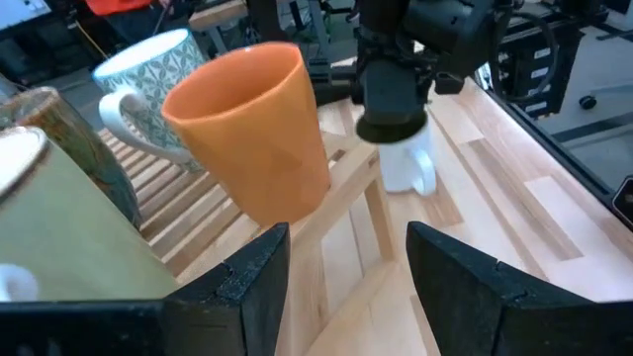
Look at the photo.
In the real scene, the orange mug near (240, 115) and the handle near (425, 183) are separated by 0.307m, point to point.
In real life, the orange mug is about 0.119m long.
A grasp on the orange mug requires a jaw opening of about 0.075m.
